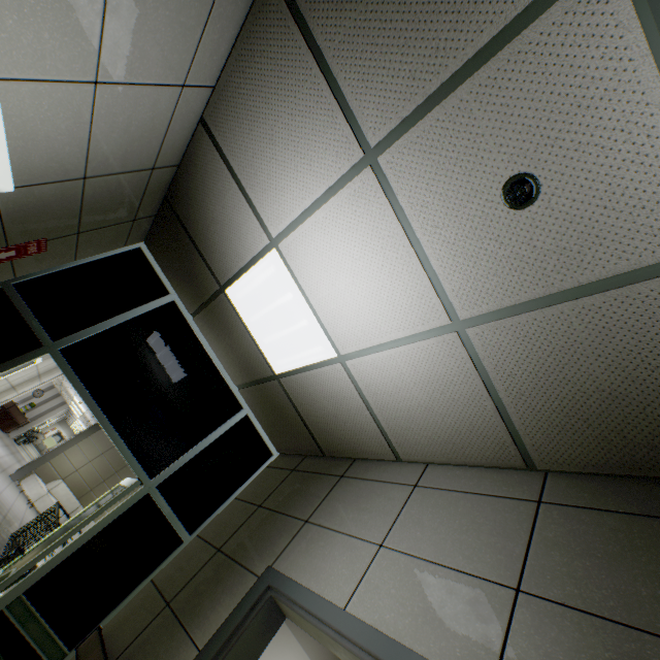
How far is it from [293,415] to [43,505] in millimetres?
14356

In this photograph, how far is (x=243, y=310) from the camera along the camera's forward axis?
3.11 m

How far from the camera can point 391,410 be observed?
247 centimetres

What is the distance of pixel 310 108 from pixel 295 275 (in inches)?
41.2

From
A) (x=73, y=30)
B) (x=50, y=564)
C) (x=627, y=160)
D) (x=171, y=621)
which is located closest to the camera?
(x=627, y=160)

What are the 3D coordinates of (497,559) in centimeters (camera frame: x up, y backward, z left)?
(-112, -161, -82)

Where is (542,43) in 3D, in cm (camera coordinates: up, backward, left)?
(98, -113, -73)

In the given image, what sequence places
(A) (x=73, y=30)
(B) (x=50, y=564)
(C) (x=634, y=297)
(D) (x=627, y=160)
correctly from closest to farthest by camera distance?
(D) (x=627, y=160), (C) (x=634, y=297), (A) (x=73, y=30), (B) (x=50, y=564)

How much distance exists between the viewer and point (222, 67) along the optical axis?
2004mm

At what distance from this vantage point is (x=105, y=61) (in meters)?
1.58

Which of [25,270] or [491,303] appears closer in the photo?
[491,303]

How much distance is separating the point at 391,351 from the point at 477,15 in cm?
163

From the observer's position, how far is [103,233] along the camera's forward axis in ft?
10.2

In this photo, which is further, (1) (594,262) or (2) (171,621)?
(2) (171,621)

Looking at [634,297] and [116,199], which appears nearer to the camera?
[634,297]

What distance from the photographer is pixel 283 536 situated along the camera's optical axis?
8.63ft

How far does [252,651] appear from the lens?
2.00 m

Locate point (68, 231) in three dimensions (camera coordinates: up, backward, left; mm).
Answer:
(824, -2760, 2186)

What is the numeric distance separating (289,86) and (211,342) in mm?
2811

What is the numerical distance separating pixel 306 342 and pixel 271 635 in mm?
1948

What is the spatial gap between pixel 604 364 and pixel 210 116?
2693 millimetres

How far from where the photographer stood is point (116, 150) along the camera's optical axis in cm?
217

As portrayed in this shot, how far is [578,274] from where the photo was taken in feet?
4.49
